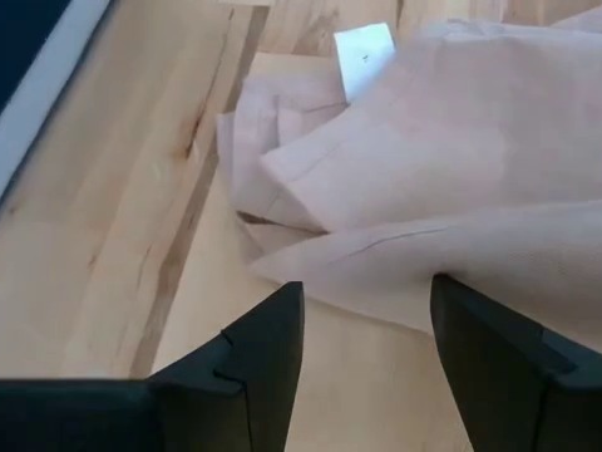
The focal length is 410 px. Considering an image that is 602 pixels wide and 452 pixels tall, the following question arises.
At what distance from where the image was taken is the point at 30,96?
8.89 inches

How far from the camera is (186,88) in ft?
0.779

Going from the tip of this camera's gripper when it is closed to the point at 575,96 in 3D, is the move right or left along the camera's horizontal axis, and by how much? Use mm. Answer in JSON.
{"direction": "right", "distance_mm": 73}

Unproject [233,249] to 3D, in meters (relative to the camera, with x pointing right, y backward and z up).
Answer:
(-0.032, -0.197, -0.011)

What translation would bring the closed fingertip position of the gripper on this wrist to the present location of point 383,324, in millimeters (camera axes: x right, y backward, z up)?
(17, -63, -22)

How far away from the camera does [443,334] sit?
0.093 m

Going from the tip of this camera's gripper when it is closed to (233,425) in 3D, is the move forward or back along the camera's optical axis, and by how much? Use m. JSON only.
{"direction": "back", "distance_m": 0.053}

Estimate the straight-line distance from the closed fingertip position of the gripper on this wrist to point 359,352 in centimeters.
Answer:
7.0

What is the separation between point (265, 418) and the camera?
0.071 meters

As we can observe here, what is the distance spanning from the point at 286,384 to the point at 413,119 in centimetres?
10.7

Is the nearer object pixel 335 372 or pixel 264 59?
pixel 335 372

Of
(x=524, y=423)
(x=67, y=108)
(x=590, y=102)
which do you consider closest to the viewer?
(x=524, y=423)

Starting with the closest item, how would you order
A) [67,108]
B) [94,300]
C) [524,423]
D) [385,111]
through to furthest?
[524,423] → [385,111] → [94,300] → [67,108]

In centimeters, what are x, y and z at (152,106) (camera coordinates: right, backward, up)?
(-8.4, -23.8, 6.8)

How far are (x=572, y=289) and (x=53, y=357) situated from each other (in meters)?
0.214

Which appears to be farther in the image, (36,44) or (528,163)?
(36,44)

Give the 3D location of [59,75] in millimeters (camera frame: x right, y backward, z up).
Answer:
(-134, -237, 84)

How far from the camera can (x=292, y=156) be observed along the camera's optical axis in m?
0.155

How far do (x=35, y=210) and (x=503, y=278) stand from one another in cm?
23.4

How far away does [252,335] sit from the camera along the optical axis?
0.072 meters

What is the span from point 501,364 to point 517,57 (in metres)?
0.115

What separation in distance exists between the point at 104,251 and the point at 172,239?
0.119ft

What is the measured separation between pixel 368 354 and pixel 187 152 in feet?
0.457

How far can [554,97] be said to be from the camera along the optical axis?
0.426 ft

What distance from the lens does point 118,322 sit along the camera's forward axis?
0.644 feet

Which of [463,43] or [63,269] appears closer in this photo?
[463,43]

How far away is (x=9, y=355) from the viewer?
20.1cm
